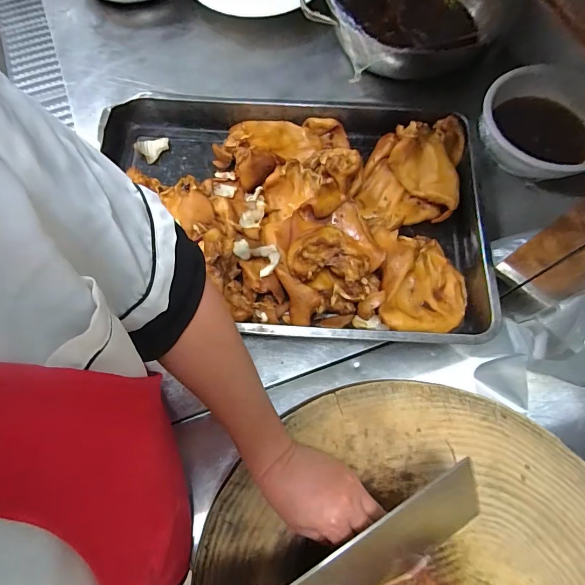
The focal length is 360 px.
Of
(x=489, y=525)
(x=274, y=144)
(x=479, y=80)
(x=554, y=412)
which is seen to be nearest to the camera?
(x=489, y=525)

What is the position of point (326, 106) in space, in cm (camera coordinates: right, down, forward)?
(4.9, -29.7, 63.0)

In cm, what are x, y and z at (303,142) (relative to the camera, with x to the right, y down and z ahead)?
(1.3, -24.4, 63.4)

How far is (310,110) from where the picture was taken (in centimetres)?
63.6

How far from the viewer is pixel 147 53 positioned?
0.737 m

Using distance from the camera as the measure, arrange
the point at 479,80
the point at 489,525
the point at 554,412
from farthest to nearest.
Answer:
the point at 479,80
the point at 554,412
the point at 489,525

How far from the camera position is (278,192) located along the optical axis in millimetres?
567

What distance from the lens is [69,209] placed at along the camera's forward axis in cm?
17.2

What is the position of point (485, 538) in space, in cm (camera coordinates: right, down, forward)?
(19.4, 25.2, 37.7)

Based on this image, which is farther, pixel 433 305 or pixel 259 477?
pixel 433 305

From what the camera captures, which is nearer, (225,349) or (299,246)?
(225,349)

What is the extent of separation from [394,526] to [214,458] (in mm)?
226

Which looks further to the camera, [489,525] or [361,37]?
[361,37]

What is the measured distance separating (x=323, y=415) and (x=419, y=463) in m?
0.113

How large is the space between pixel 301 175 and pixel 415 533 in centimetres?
47.4

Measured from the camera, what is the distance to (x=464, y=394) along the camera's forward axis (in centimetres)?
42.9

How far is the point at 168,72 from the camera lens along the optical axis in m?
0.722

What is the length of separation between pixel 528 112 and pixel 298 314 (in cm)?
51.9

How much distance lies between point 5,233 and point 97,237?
0.068 meters

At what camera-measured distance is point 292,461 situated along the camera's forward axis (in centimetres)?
34.1

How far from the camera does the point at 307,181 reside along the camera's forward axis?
1.835 feet

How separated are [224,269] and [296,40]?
0.520m

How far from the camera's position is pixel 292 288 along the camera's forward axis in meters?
0.493
